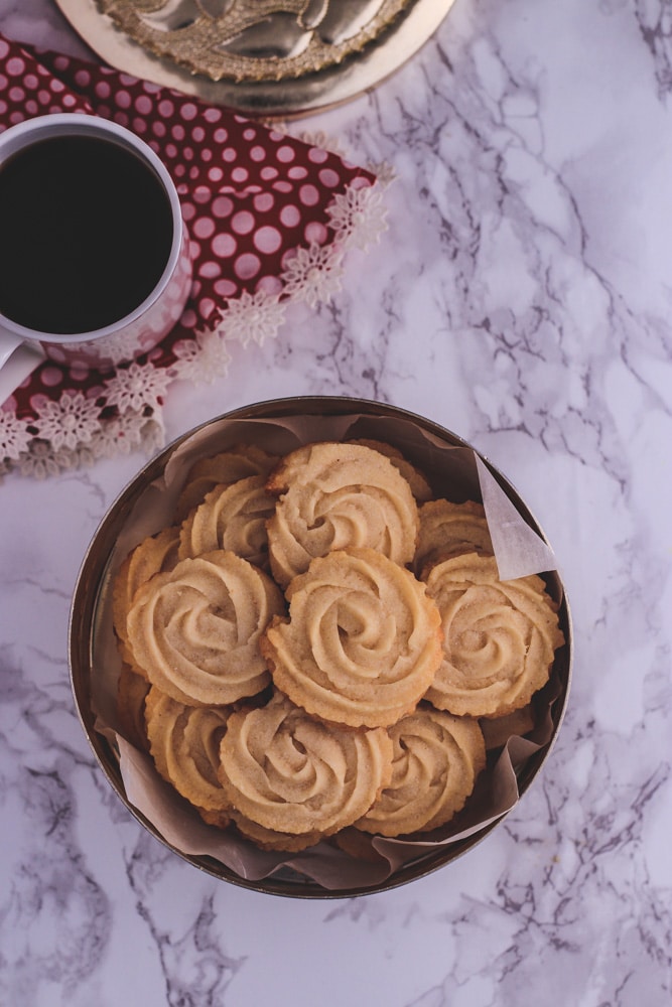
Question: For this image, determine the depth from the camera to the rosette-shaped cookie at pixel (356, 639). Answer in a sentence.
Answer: The distance between the camera and the rosette-shaped cookie at pixel (356, 639) comes out to 21.5 inches.

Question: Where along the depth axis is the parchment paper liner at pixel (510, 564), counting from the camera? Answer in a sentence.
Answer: Seen from the camera, the parchment paper liner at pixel (510, 564) lies at a depth of 21.6 inches.

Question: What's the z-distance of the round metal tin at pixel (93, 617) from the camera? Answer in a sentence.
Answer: The distance from the camera to the round metal tin at pixel (93, 617) is 23.0 inches.

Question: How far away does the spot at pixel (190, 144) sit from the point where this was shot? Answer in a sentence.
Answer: The camera depth at the spot at pixel (190, 144) is 24.5 inches.

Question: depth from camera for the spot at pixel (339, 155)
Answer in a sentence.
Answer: The distance between the lens and the spot at pixel (339, 155) is 24.9 inches.

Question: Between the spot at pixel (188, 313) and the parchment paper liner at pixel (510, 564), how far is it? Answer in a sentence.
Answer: The segment joining the parchment paper liner at pixel (510, 564) and the spot at pixel (188, 313) has a length of 7.0 inches.

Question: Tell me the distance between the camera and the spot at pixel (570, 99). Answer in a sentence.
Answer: The image puts the spot at pixel (570, 99) at a depth of 25.7 inches.

